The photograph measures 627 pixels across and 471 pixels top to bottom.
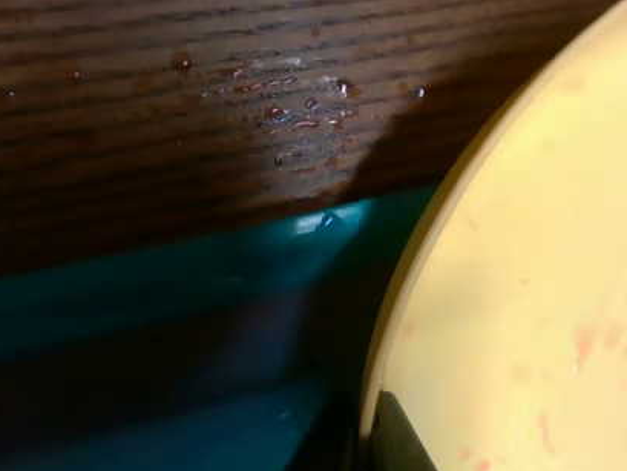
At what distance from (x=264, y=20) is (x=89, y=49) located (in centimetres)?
3.3

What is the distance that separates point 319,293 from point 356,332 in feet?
0.041

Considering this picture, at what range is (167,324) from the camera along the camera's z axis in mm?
102

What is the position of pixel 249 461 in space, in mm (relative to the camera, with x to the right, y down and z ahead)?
(-14, 49, 109)

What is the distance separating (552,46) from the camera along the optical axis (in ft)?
0.370

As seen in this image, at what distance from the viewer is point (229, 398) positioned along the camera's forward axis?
106mm

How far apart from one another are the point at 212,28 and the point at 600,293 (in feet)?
0.339

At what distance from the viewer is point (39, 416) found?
0.099 metres

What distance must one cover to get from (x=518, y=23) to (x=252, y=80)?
0.062 metres

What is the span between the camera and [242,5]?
0.324ft

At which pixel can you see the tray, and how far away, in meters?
(98, 391), 0.101 meters

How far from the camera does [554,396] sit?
11.5cm

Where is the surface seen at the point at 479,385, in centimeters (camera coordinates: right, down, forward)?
(3.7, 3.4, 10.8)

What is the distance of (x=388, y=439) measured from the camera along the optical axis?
0.234 ft

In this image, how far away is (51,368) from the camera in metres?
0.098
